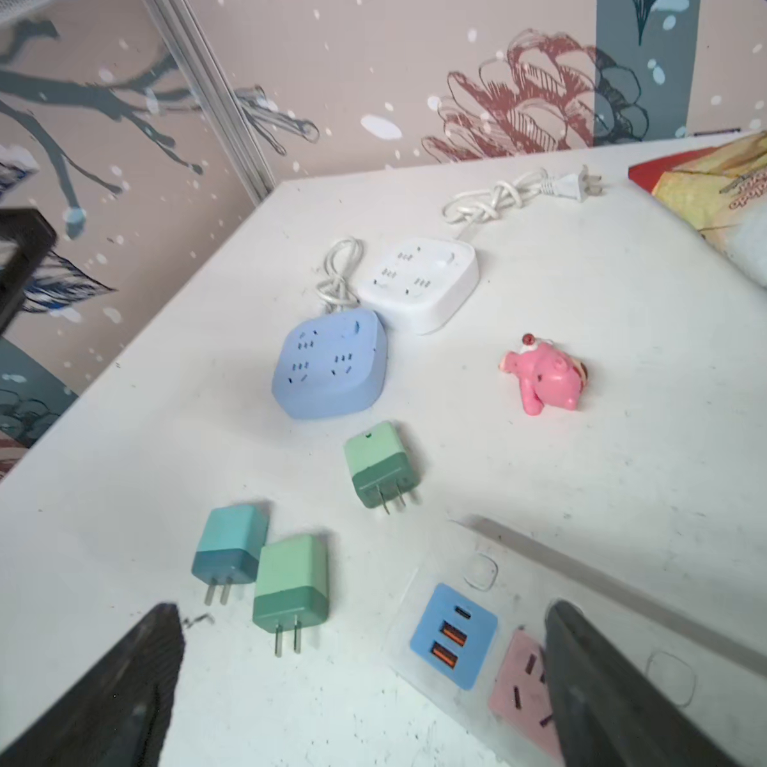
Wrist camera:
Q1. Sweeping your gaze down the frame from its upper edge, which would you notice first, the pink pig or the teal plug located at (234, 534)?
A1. The pink pig

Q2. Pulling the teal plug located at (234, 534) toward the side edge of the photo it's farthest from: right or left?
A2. Right

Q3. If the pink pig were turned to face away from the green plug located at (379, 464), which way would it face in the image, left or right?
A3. Right

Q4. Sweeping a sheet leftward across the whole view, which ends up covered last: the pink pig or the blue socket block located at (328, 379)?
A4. The blue socket block

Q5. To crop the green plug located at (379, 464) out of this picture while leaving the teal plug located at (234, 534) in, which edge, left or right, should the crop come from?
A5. Right

